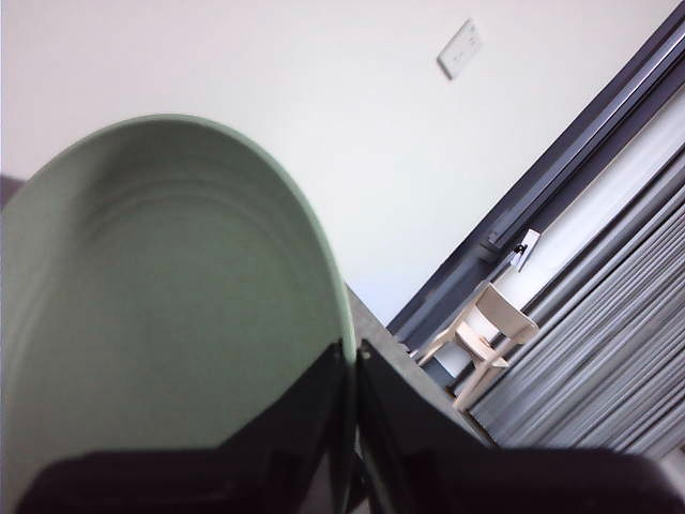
the surface at column 186, row 301 depth from viewpoint: 0.192 metres
the green plate @ column 161, row 322 depth from viewpoint: 0.195 metres
the surface at column 81, row 181 depth from viewpoint: 0.194 metres
the surface at column 36, row 318 depth from viewpoint: 0.206 metres
the surface at column 74, row 277 depth from viewpoint: 0.205 metres
the surface at column 636, row 311 depth from viewpoint: 2.980 metres
